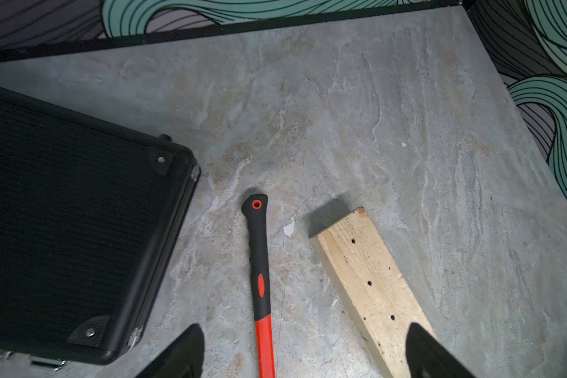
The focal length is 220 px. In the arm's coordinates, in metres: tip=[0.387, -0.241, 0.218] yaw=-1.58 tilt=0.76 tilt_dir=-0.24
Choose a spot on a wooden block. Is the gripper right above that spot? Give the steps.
Wooden block: at (378, 298)
Where the gripper would land: (270, 290)
Error right in the image ≈ 0.131 m
Error up in the image ≈ -0.009 m
Image right, in the arm's axes = (cos(yaw), sin(yaw)) = (cos(-1.58), sin(-1.58)) = (-0.009, -1.000)
Image up, in the arm's axes = (-sin(yaw), cos(yaw)) = (1.000, -0.009)
Move = error right · image right + error up · image up = 0.131 · (-0.009, -1.000) + (-0.009) · (1.000, -0.009) = (-0.010, -0.131) m
Goal = tip + move = (0.387, -0.241) + (-0.010, -0.131) = (0.377, -0.372) m
Length of the move = √((-0.010)² + (-0.131)²) = 0.131 m
Lined up (within 0.02 m)? 0.131 ≥ 0.02, so no
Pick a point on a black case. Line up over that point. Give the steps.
Black case: at (91, 185)
Where the gripper would land: (270, 290)
Error right in the image ≈ -0.188 m
Error up in the image ≈ 0.101 m
Image right, in the arm's axes = (cos(yaw), sin(yaw)) = (cos(-1.58), sin(-1.58)) = (-0.009, -1.000)
Image up, in the arm's axes = (-sin(yaw), cos(yaw)) = (1.000, -0.009)
Move = error right · image right + error up · image up = -0.188 · (-0.009, -1.000) + 0.101 · (1.000, -0.009) = (0.103, 0.187) m
Goal = tip + move = (0.387, -0.241) + (0.103, 0.187) = (0.490, -0.054) m
Length of the move = √(0.103² + 0.187²) = 0.213 m
Lined up before moving (within 0.02 m)? 0.213 ≥ 0.02, so no
